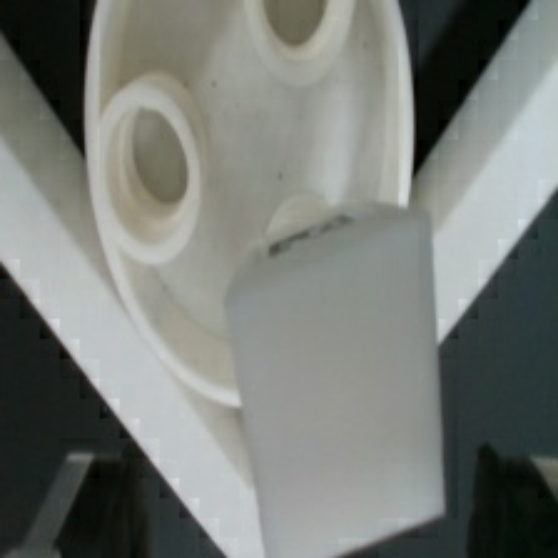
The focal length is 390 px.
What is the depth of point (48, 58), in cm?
14.4
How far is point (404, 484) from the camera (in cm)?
7.7
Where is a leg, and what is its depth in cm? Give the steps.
Position in the image: (337, 374)
Edges: (239, 387), (436, 375)
Size in pixels = √((436 − 239)² + (387 − 375)²) = 197 px
Actual size ≈ 3.6 cm
Depth = focal length × actual size / size in pixels = 390 × 3.6 / 197 = 7.1 cm
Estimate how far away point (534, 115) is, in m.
0.126
